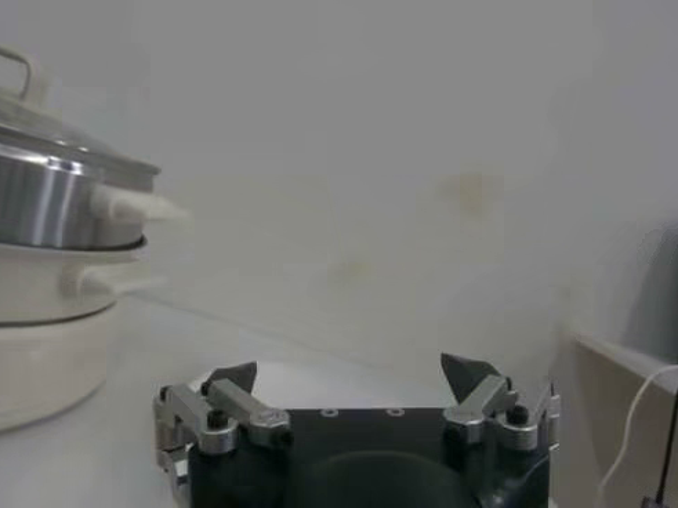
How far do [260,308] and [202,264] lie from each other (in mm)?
118

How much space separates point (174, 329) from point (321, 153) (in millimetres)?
345

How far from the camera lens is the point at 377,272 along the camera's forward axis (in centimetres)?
73.8

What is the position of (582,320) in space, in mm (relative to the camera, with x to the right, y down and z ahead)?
(402, 111, 756)

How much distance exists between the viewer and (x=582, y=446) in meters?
0.776

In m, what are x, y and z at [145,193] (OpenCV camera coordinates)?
(-0.158, -0.049, 0.369)

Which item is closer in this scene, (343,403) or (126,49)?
(343,403)

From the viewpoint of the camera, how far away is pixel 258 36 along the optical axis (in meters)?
0.716

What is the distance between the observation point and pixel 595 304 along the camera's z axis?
754 millimetres

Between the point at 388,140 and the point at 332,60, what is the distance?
15.1 cm

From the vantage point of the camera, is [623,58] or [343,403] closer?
[343,403]

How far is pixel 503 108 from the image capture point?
715mm

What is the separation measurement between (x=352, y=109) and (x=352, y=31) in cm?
11.8

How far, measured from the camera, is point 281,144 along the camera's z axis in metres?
0.722

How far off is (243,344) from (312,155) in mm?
310

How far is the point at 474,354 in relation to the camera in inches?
29.76

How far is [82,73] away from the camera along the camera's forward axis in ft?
2.393

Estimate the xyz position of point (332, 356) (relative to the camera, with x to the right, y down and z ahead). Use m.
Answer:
(-0.012, 0.168, 0.739)

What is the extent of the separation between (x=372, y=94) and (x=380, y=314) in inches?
13.68

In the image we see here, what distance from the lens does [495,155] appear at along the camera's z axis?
722 millimetres

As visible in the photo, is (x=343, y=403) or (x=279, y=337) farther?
(x=279, y=337)
